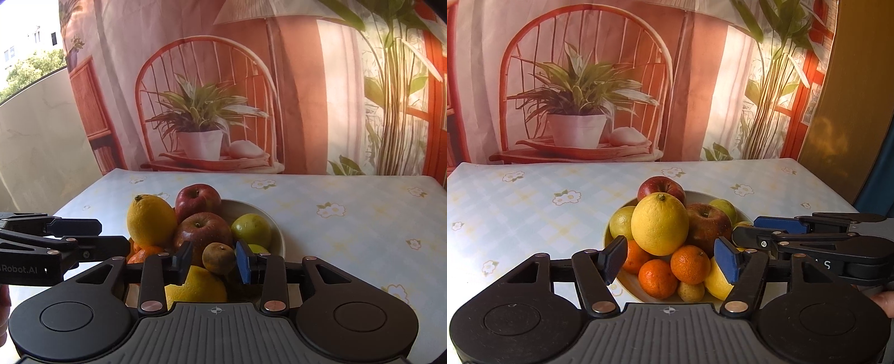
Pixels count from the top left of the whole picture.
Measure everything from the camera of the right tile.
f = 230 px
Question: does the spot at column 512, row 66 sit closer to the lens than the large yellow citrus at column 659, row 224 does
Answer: No

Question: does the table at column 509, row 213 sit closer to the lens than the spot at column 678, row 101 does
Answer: Yes

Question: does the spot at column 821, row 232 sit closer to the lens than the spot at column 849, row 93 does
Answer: Yes

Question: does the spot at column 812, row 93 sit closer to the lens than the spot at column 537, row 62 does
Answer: No

